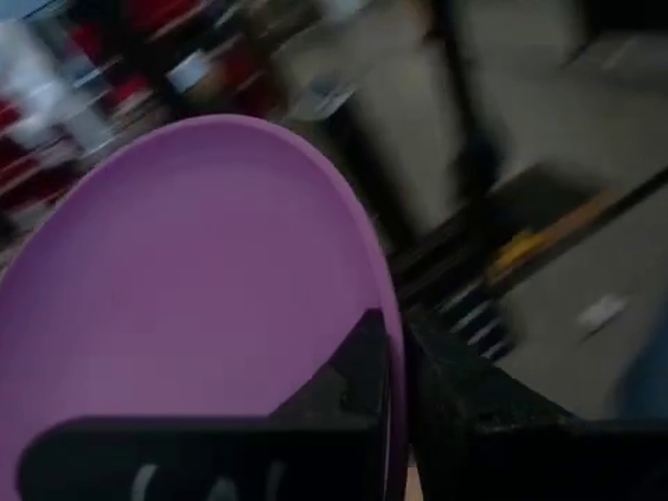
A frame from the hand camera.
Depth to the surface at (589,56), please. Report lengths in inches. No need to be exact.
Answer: 100
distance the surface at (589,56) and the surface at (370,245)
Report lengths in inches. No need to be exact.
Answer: 121
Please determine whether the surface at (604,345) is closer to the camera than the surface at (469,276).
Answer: no
